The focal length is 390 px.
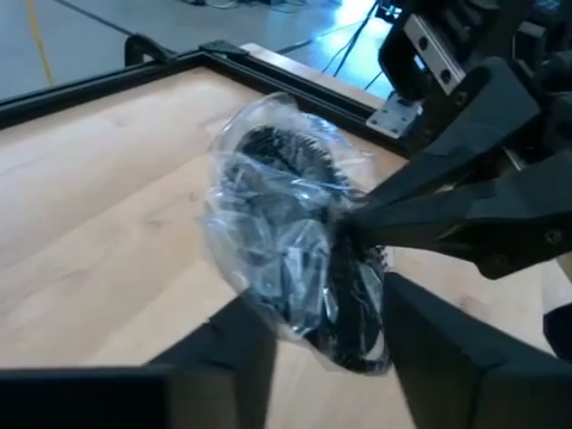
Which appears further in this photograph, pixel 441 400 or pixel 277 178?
pixel 277 178

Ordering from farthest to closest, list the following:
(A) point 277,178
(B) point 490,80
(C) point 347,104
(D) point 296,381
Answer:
(C) point 347,104 → (D) point 296,381 → (B) point 490,80 → (A) point 277,178

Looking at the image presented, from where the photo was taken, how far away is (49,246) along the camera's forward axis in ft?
0.966

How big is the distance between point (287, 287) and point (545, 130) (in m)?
0.114

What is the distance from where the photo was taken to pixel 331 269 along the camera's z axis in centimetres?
11.1

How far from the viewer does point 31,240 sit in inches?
11.61

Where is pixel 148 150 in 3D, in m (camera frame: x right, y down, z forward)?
(-0.148, -0.069, 0.417)

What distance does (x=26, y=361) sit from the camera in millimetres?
227

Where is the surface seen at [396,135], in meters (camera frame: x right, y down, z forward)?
(0.150, -0.108, 0.526)

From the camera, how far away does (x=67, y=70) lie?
2421mm

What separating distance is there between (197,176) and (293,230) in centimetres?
30.9

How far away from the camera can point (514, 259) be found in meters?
0.137

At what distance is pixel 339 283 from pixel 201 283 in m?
0.207

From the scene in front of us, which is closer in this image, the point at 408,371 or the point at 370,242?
the point at 408,371

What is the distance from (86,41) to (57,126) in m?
2.965

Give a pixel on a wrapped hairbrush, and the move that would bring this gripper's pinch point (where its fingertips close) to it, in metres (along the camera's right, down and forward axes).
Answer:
(288,238), offset (-0.011, -0.014, -0.001)

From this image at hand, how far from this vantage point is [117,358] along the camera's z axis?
240 millimetres

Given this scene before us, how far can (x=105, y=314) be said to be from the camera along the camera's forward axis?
26.2 centimetres
